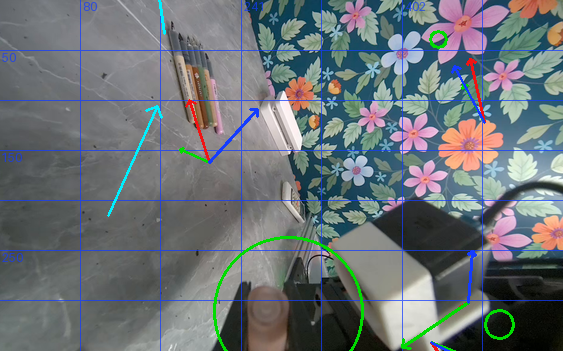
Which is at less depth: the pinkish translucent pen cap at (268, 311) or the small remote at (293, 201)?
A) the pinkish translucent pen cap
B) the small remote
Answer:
A)
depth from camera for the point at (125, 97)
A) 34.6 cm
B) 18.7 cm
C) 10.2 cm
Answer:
B)
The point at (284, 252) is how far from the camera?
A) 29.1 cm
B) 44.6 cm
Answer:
B)
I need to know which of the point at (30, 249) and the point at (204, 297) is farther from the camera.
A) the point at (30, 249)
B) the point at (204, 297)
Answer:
B)
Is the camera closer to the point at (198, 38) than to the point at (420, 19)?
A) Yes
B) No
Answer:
A)
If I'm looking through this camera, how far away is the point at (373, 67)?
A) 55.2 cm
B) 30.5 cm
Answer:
A)
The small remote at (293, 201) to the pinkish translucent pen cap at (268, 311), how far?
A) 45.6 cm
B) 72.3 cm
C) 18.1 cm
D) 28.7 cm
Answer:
A)
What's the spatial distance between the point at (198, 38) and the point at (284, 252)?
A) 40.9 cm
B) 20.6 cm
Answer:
A)
